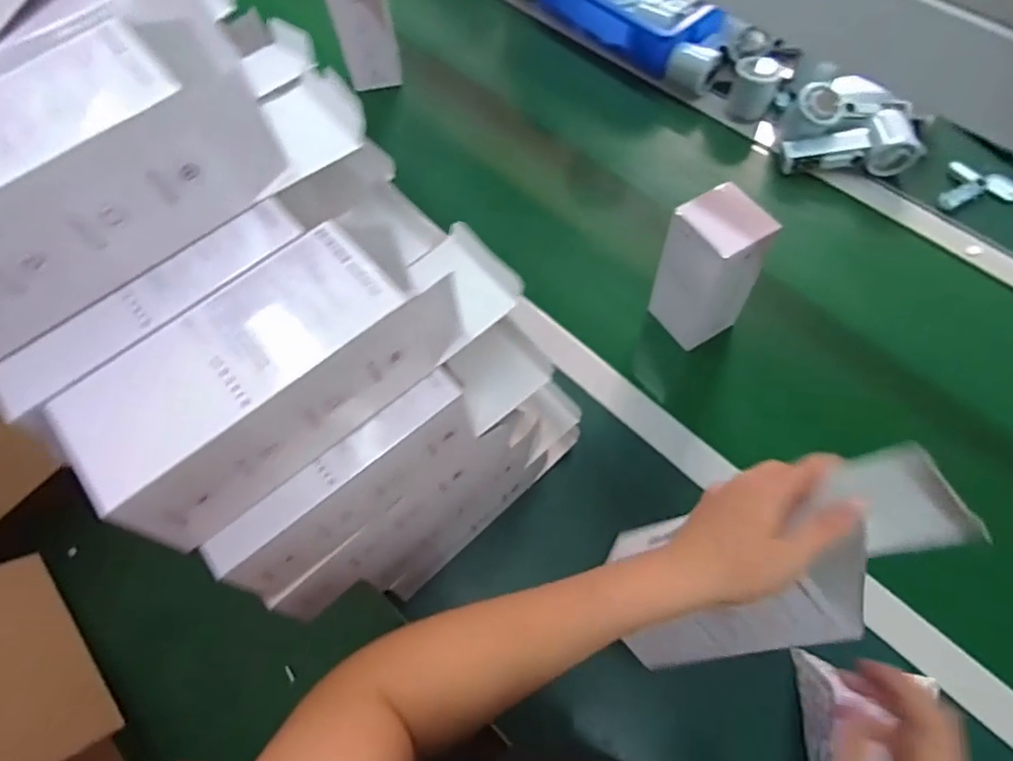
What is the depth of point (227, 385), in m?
0.286
